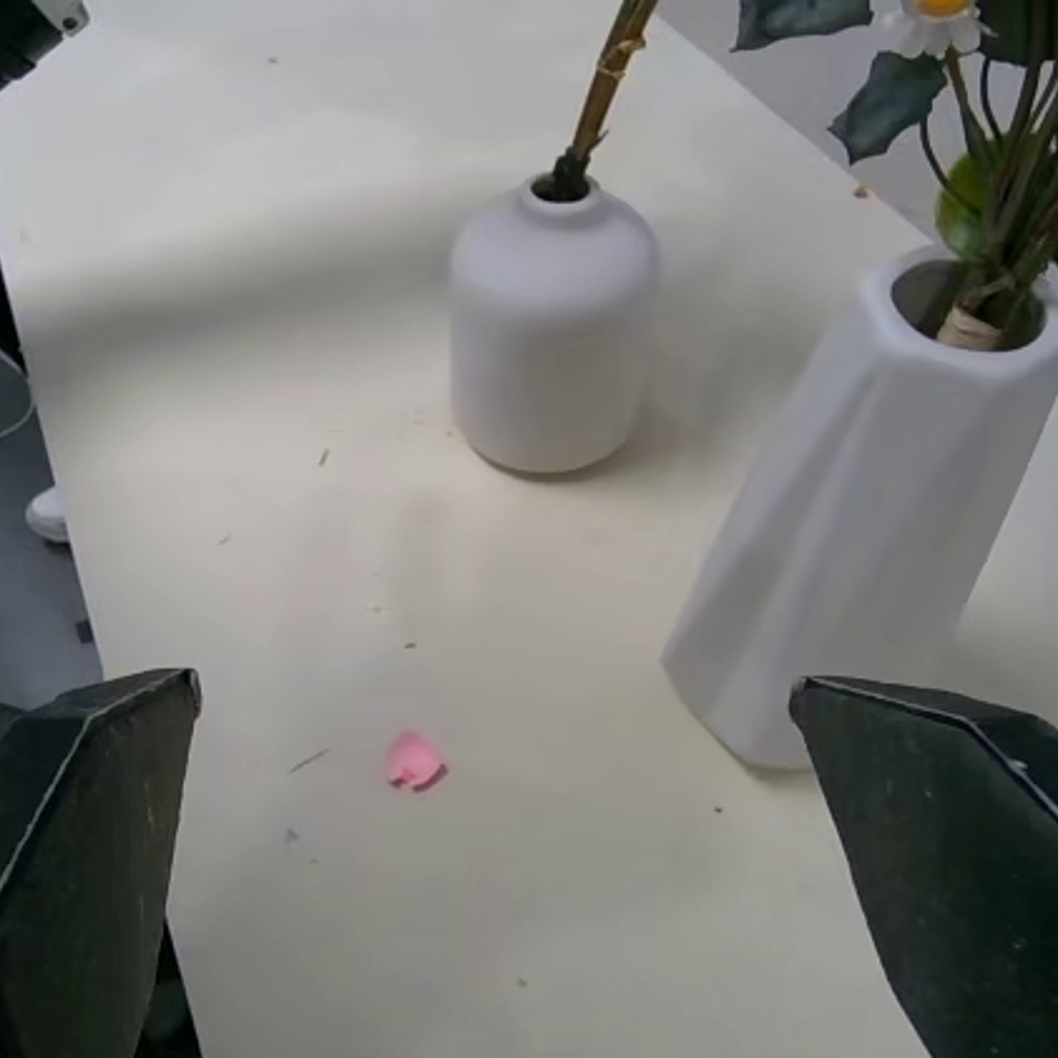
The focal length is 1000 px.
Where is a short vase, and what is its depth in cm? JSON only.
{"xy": [556, 327], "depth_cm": 31.4}
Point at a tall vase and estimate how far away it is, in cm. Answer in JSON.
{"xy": [868, 518], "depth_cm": 22.4}
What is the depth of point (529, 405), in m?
0.341
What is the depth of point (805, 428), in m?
0.229
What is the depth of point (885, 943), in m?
0.087
